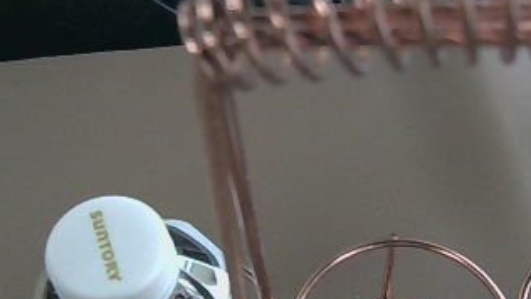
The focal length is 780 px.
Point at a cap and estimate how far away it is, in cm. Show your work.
Pixel: (111, 254)
Endpoints: (57, 294), (167, 232)
Apparent span = √((167 − 57)² + (294 − 232)²) = 126 px
Real span ≈ 2.9 cm
Depth = focal length × real span / apparent span = 780 × 2.9 / 126 = 18.0 cm
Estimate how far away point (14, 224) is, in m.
0.441
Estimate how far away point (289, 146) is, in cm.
47.6
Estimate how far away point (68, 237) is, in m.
0.191
